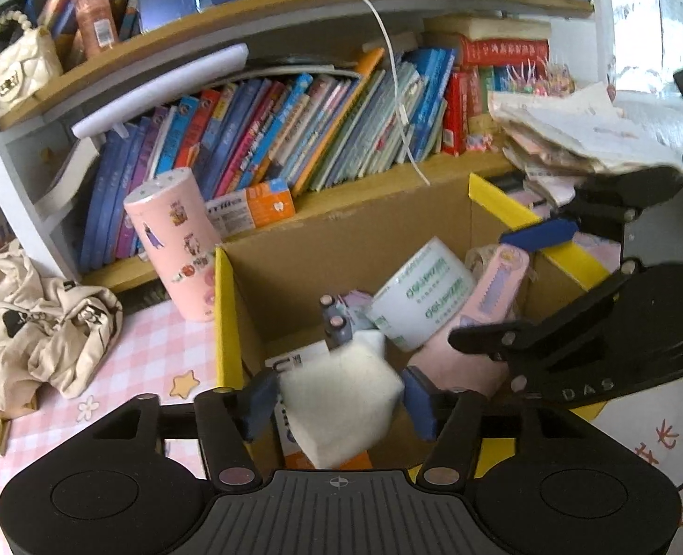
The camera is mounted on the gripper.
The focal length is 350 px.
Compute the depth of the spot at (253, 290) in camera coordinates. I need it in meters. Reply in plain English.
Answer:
That's 0.300m.
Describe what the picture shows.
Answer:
A gripper grasps a cream-coloured item above a cardboard box of assorted objects, with a second black gripper at the right and a shelf of books behind.
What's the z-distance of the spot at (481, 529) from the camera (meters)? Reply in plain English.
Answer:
It's 0.043m away.
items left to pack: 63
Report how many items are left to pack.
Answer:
63 items
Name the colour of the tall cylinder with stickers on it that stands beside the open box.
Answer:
Pink
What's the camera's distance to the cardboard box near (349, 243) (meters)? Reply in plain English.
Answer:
About 0.303m from the camera.
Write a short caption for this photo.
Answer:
A black gripper holds a soft cream object over an open box on a cluttered desk.
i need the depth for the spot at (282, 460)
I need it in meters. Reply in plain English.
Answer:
Somewhere near 0.204m.
